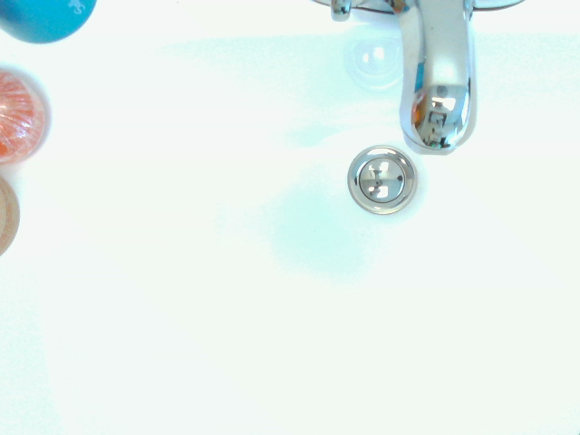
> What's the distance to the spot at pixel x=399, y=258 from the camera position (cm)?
49.7
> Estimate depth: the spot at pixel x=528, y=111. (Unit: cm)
50.0
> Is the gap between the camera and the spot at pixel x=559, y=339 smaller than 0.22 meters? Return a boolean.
false
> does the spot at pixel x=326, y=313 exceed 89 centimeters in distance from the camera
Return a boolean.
false
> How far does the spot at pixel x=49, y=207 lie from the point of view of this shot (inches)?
20.4
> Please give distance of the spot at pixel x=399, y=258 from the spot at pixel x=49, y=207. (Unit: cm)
32.7
